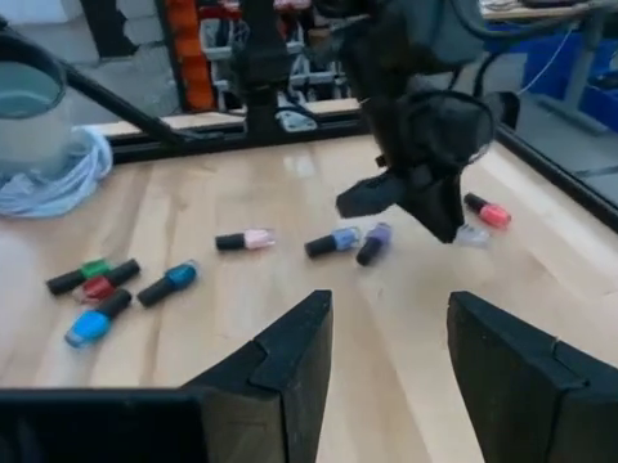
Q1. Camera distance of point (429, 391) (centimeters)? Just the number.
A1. 30

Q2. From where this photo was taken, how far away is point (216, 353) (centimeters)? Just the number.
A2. 35

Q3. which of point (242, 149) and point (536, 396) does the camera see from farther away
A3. point (242, 149)

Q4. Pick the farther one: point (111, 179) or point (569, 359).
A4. point (111, 179)

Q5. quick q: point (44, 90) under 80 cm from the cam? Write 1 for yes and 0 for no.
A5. 1

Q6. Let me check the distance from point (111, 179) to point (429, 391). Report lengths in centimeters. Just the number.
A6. 51

